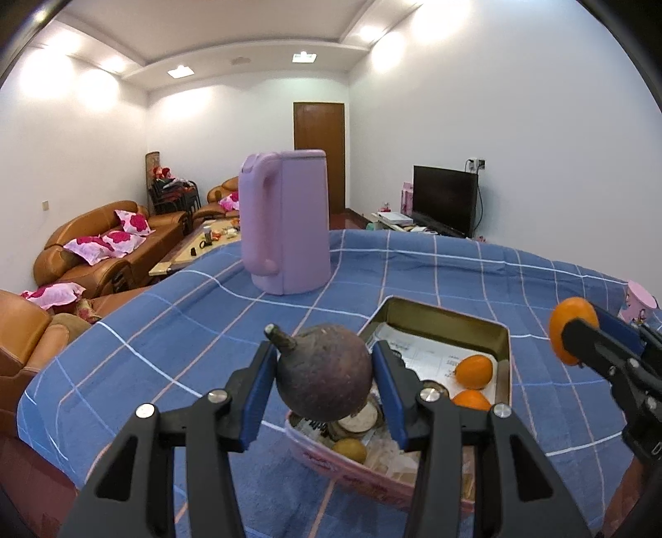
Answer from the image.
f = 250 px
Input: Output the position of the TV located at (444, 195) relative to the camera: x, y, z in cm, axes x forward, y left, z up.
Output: (165.2, -90.1, 65.5)
